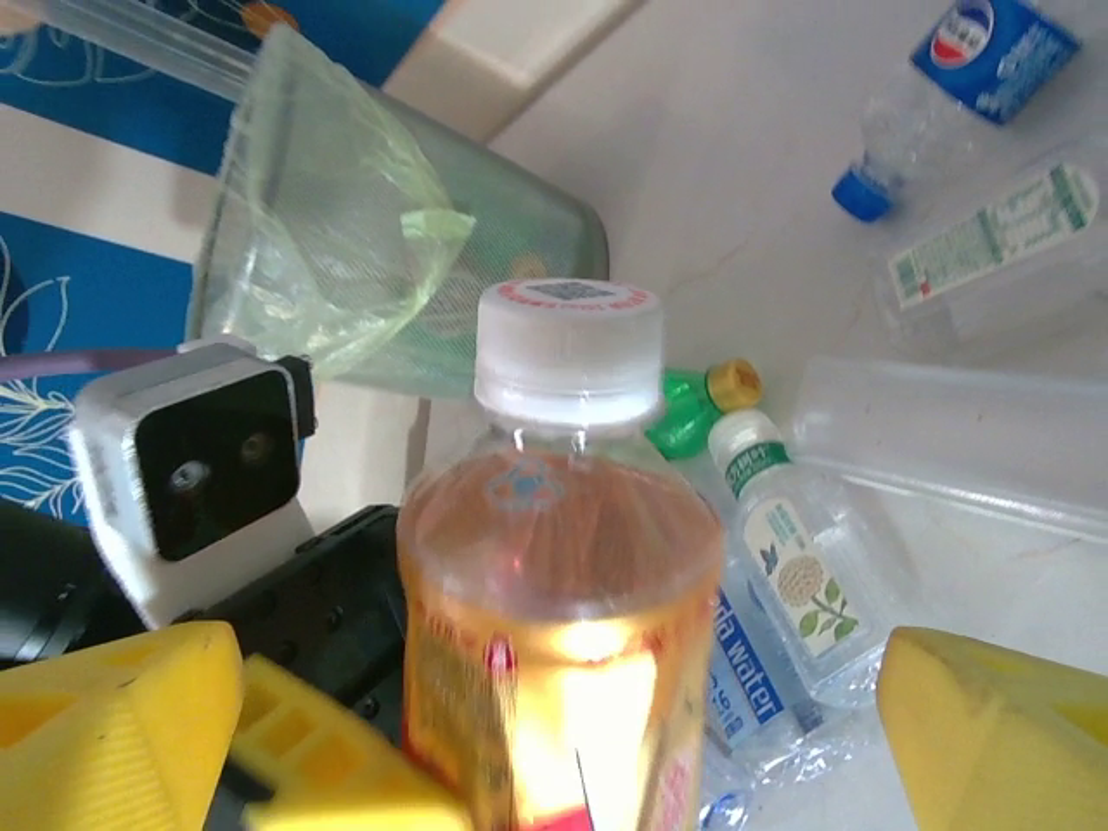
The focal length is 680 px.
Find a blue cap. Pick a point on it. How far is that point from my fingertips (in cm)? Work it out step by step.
Where the fingertips would meet: at (560, 658), depth ~ 9.4 cm
Blue cap: at (859, 194), depth ~ 36.0 cm
Forward = object depth - fingertip depth = 36.0 - 9.4 = 26.6 cm
Right of the fingertips ~ 16.3 cm
Down from the fingertips ~ -15.1 cm
Total distance = sqrt(forward**2 + right**2 + down**2) = sqrt(26.6**2 + 16.3**2 + (-15.1)**2) = 34.7 cm
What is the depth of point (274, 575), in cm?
18.0
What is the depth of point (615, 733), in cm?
10.9
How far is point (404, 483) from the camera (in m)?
0.863
